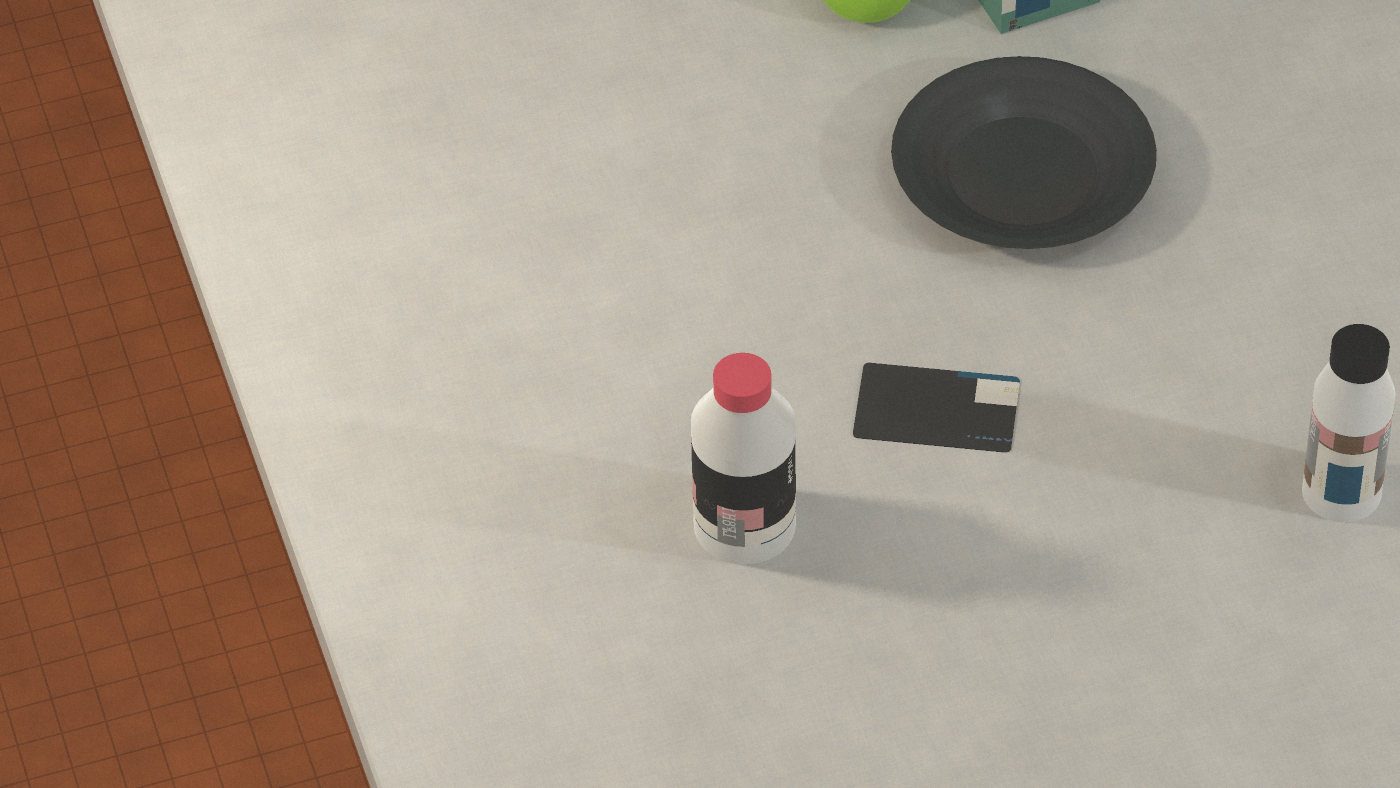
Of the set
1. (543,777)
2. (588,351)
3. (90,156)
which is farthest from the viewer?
(90,156)

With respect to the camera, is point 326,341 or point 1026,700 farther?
point 326,341

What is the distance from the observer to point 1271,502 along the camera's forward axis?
260.2 cm

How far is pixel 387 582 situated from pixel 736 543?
0.186 metres

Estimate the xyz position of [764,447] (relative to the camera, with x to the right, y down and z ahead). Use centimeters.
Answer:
(3.3, 2.8, 251.6)

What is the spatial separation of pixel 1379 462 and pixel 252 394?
0.611 m

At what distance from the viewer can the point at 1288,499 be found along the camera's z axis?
8.541ft

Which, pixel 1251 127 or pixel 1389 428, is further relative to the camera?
pixel 1251 127

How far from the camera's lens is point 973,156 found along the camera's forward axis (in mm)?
2765

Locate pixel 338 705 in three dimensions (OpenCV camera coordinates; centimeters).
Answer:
(-26.5, 22.9, 357.9)

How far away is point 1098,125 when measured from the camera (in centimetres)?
277.1

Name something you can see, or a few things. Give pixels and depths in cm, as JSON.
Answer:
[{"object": "bottle", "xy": [743, 464], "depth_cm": 251.8}]

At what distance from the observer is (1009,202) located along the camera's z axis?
274.2cm

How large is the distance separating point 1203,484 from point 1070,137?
0.854ft

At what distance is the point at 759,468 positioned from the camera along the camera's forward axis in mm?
2523

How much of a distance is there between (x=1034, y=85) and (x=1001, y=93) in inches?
0.77

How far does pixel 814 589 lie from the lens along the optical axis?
2.569m

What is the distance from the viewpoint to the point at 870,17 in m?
2.818
